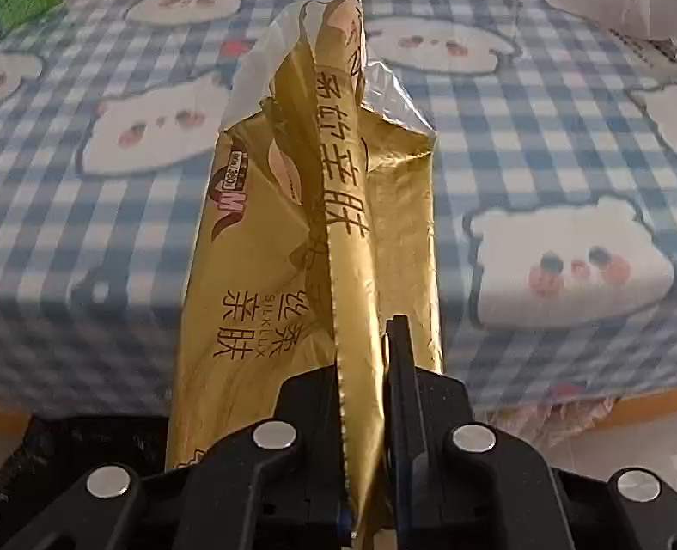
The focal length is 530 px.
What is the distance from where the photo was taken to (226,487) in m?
0.07

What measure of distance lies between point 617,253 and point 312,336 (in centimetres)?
16.1

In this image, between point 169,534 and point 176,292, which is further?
point 176,292

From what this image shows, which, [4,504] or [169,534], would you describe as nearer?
[169,534]

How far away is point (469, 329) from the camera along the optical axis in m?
0.23

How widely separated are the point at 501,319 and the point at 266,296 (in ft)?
0.39

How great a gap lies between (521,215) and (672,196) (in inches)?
3.60

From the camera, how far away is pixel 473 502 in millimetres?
70

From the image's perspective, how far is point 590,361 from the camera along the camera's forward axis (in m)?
0.28

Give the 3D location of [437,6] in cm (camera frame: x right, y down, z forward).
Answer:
(7.2, -19.7, 35.0)

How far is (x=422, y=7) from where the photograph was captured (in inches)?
13.82

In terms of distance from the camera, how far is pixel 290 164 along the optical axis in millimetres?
145

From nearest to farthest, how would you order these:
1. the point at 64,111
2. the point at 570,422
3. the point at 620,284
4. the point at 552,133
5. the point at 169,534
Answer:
the point at 169,534 < the point at 620,284 < the point at 552,133 < the point at 64,111 < the point at 570,422

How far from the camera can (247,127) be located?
0.15 meters

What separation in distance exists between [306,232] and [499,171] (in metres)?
0.14

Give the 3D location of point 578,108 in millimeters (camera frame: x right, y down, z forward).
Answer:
(142, -96, 280)

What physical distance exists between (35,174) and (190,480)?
0.27 m

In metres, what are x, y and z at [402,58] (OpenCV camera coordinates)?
(0.039, -0.135, 0.312)

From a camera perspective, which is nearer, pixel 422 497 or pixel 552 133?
pixel 422 497

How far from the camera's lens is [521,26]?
33.3cm

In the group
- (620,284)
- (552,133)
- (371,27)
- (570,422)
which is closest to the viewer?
(620,284)

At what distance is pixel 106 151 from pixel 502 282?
0.22 m

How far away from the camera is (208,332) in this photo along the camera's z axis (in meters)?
0.16
